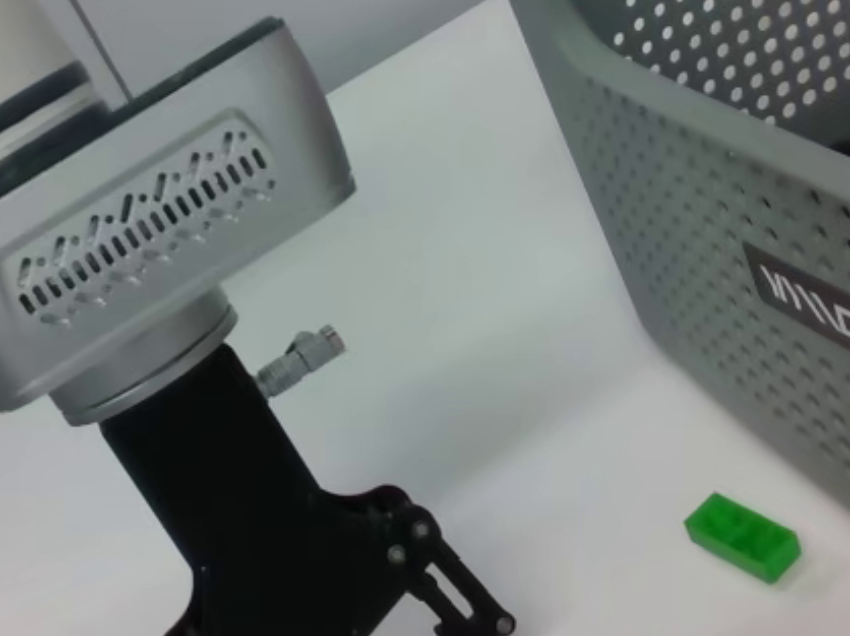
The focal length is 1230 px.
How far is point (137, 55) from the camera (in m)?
0.793
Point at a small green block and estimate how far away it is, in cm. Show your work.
Pixel: (724, 529)
Endpoints: (696, 511), (792, 564)
Size in the image = sqrt((792 - 696)^2 + (564 - 511)^2) = 110 px
Physical size ≈ 3.2 cm
Distance = focal length * physical size / size in the image = 1230 * 3.2 / 110 = 35.8 cm
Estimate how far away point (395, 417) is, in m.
0.508
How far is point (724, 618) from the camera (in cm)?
37.2
